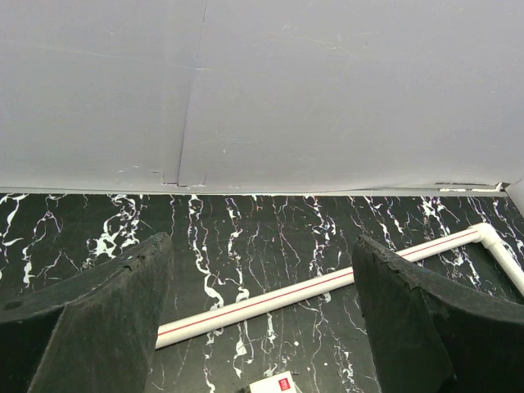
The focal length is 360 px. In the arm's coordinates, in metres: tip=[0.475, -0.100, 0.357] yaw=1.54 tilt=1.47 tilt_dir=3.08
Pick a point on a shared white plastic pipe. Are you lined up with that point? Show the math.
Shared white plastic pipe: pixel (182, 329)
Where the gripper would land if it went straight down: (186, 368)
Error right in the picture ≈ -0.011 m
Error up in the picture ≈ 0.044 m
Picture right, in the arm's axes = (cos(yaw), sin(yaw)) = (cos(1.54), sin(1.54)) = (0.031, 1.000)
Picture up, in the arm's axes = (-sin(yaw), cos(yaw)) = (-1.000, 0.031)
Move = error right × picture right + error up × picture up = -0.011 × (0.031, 1.000) + 0.044 × (-1.000, 0.031) = (-0.044, -0.010) m
Target = tip + move = (0.475, -0.100) + (-0.044, -0.010) = (0.431, -0.110) m
Length of the move = √((-0.044)² + (-0.010)²) = 0.045 m
Lined up (within 0.02 m)? 0.045 ≥ 0.02, so no
